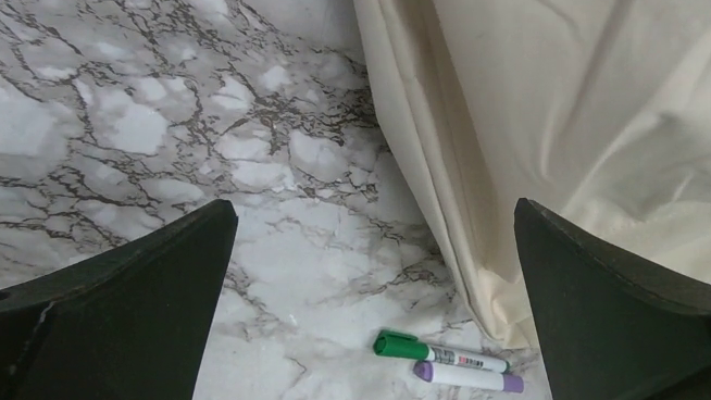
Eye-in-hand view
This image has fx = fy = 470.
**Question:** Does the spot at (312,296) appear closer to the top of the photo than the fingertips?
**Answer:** No.

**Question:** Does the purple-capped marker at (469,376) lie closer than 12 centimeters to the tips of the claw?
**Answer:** no

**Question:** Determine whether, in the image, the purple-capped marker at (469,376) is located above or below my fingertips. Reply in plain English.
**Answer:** The purple-capped marker at (469,376) appears below the fingertips in the image.

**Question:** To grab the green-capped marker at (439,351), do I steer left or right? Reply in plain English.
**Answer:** With respect to the fingers, the green-capped marker at (439,351) is located on the right.

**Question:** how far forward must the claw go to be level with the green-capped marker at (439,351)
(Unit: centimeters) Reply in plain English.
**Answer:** The along-axis distance from the fingertips to the green-capped marker at (439,351) works out to 1.8 centimeters.

